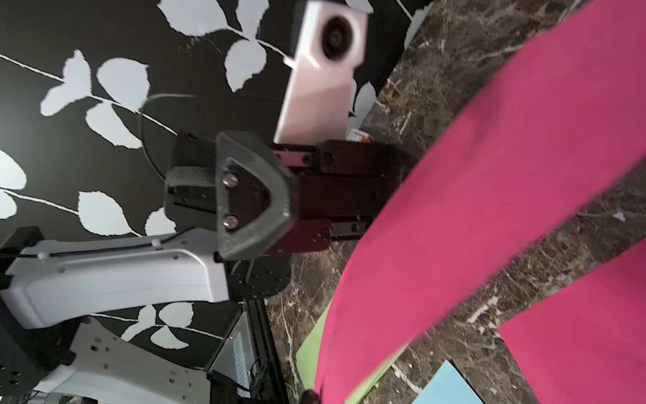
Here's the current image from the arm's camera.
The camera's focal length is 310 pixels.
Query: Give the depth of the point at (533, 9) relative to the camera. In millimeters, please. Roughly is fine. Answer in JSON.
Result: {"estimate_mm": 424}
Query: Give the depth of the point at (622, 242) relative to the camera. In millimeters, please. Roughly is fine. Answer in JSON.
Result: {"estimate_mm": 257}
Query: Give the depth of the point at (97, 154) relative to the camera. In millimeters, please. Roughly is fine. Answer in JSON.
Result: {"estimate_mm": 555}
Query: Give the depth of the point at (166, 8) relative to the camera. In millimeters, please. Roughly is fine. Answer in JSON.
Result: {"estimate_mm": 520}
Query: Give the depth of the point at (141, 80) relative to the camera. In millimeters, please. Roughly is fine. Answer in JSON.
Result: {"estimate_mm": 541}
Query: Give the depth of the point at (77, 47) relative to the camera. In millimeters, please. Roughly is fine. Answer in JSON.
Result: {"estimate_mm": 495}
